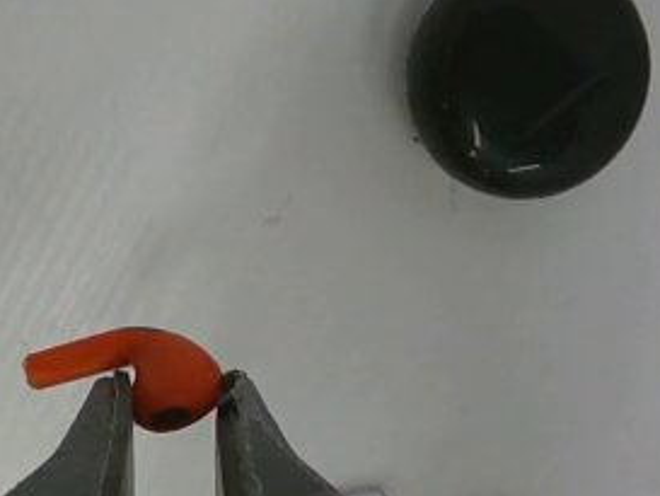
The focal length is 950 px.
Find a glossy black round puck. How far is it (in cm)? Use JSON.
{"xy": [525, 68], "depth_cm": 18.1}
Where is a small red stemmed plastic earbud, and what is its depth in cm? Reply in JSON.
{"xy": [177, 381], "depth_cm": 14.2}
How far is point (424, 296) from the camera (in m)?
0.210
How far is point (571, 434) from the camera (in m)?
0.224
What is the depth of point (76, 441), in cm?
11.3
